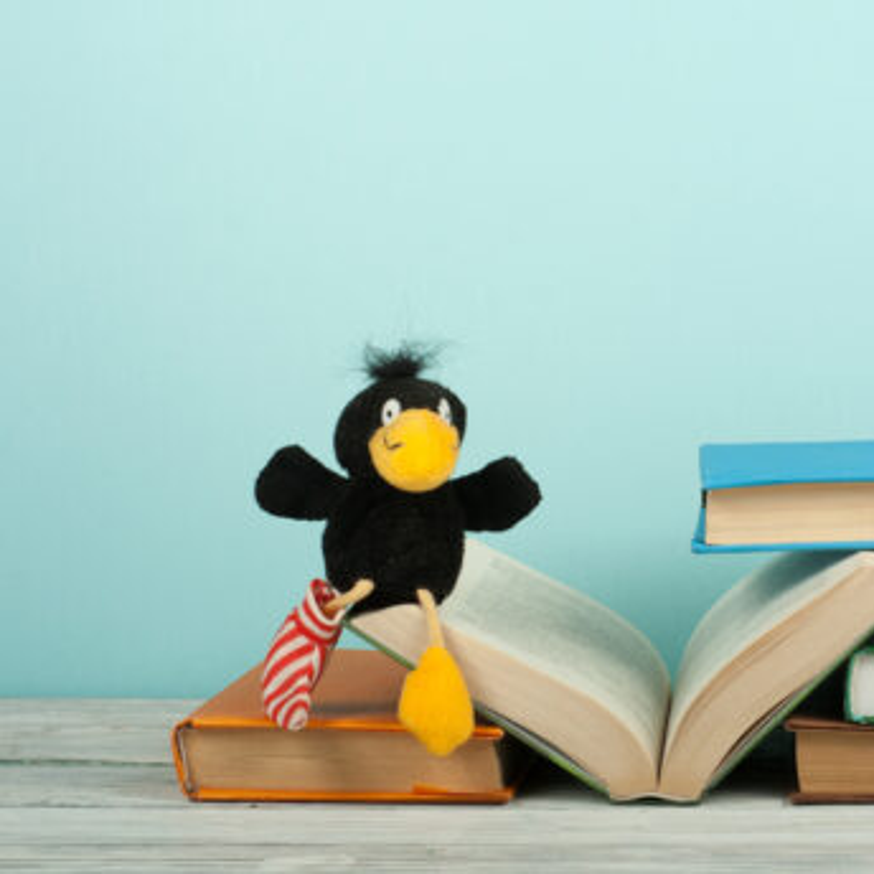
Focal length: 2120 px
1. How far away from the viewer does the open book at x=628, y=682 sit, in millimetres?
875 millimetres
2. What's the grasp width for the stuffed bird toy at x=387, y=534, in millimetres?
99 millimetres
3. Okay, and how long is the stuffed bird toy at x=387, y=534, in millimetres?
154 millimetres
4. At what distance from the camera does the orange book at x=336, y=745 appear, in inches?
33.4 inches
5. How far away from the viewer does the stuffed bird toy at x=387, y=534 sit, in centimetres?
82.5 centimetres
